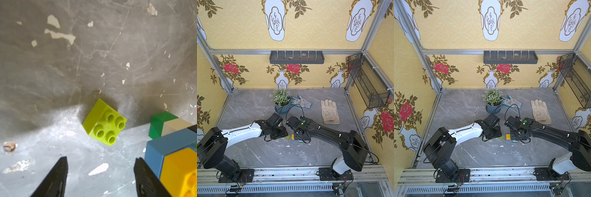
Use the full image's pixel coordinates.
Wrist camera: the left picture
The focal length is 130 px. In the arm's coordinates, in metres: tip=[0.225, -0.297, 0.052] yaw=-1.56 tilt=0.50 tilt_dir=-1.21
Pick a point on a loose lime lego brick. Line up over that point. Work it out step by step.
Loose lime lego brick: at (104, 122)
Where the gripper would land: (78, 132)
Offset right in the picture: about 0.019 m
Offset up in the picture: about 0.016 m
Picture right, in the arm's axes = (cos(yaw), sin(yaw)) = (cos(-1.56), sin(-1.56)) = (0.011, -1.000)
Picture up, in the arm's axes = (-sin(yaw), cos(yaw)) = (1.000, 0.011)
Move = offset right * picture right + offset up * picture up = 0.019 * (0.011, -1.000) + 0.016 * (1.000, 0.011) = (0.016, -0.019) m
Goal = tip + move = (0.225, -0.297) + (0.016, -0.019) = (0.241, -0.316) m
Distance to move = sqrt(0.016^2 + (-0.019)^2) = 0.025 m
Lined up already (within 0.02 m)? 0.025 >= 0.02, so no
